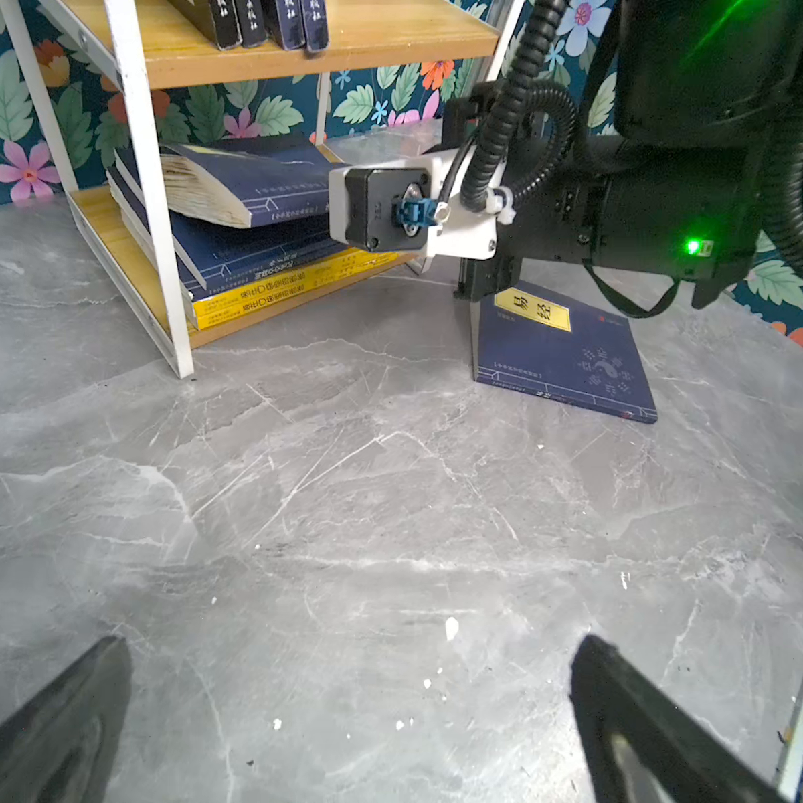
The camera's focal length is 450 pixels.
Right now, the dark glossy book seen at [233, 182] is thirty centimetres from the gripper tips.
